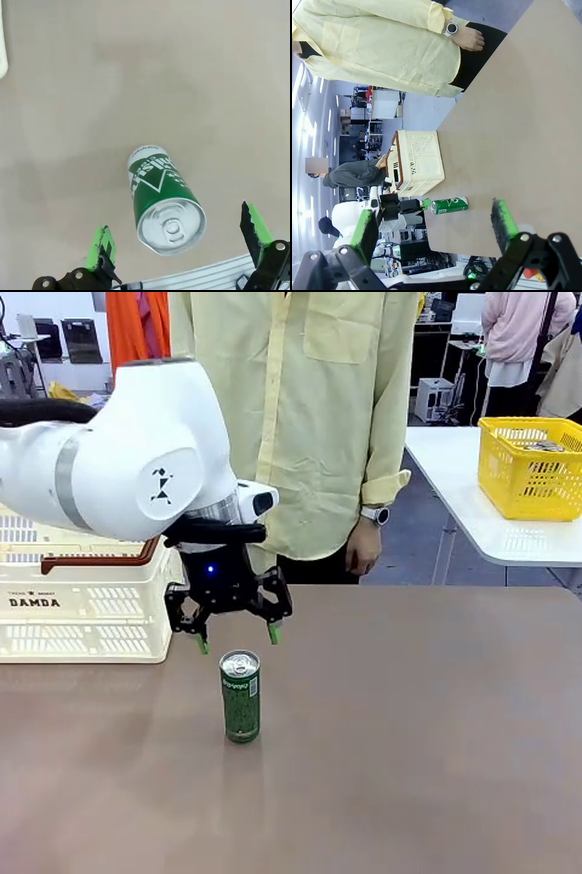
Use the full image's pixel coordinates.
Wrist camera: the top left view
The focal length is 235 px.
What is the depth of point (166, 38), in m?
0.239
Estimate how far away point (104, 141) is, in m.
0.268
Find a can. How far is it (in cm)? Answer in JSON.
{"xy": [163, 200], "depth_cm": 15.8}
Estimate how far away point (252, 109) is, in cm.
28.9
